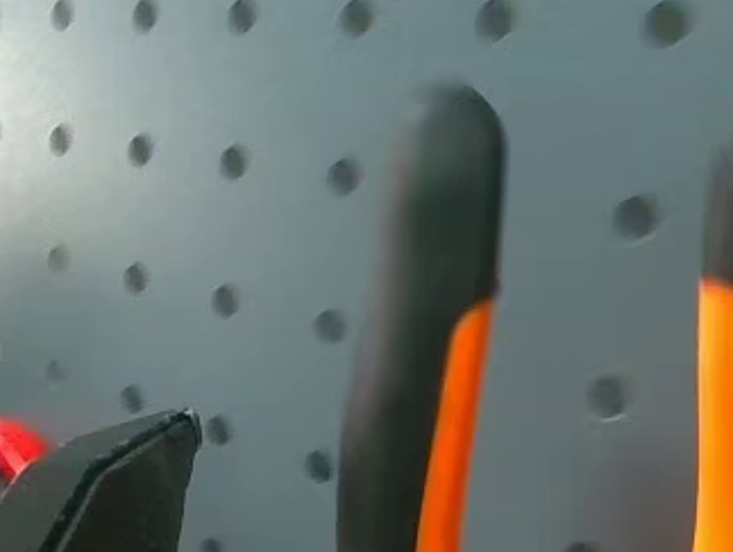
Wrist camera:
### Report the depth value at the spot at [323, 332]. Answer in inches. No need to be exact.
6 inches

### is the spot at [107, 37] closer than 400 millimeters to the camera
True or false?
true

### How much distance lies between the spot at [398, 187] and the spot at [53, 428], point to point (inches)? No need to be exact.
5 inches

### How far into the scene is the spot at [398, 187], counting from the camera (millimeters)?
80 millimeters

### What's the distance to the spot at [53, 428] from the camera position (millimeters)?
193 millimeters

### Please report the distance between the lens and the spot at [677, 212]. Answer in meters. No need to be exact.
0.11 meters

